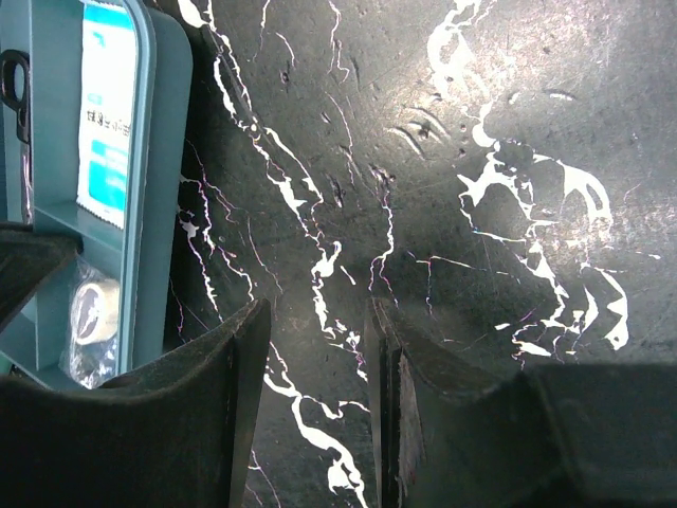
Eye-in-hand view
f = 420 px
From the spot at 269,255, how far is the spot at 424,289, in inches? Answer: Approx. 3.2 in.
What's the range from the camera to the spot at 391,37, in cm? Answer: Approx. 16.6 cm.
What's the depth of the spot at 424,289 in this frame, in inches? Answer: Approx. 7.5 in.
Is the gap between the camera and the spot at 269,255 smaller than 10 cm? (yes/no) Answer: No.
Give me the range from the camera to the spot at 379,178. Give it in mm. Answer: Approx. 184 mm.
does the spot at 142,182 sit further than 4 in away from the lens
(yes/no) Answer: Yes.
